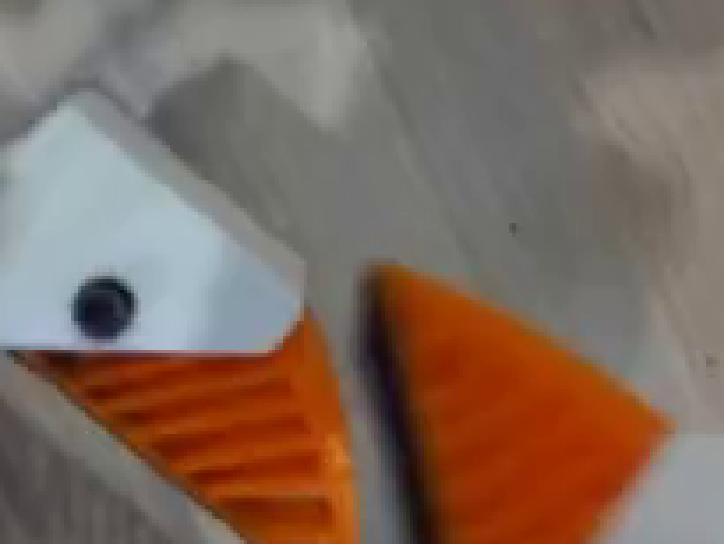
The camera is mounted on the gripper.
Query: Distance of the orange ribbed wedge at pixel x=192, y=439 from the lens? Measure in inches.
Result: About 8.6 in
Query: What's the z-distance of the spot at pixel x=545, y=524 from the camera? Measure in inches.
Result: About 4.0 in
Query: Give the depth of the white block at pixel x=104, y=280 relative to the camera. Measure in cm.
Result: About 20.4 cm
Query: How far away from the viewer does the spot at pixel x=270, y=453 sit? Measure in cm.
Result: About 21.8 cm
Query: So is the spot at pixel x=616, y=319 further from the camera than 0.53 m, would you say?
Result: No
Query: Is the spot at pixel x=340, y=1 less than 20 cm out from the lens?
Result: No
